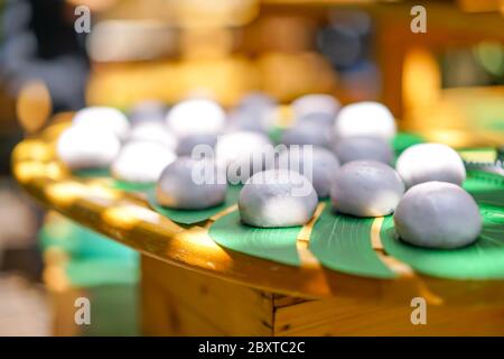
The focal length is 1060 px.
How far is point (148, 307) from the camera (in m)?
1.15
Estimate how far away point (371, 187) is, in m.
0.84
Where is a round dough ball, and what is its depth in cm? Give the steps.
Pixel: (438, 215)
Endpoints: (394, 213), (482, 221)
Size in the image = sqrt((482 - 394)^2 + (221 - 213)^2) = 88 px
Real size ≈ 6.5 cm
Depth = focal length * real size / size in the image = 1060 * 6.5 / 88 = 78.3 cm
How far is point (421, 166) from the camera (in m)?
0.90
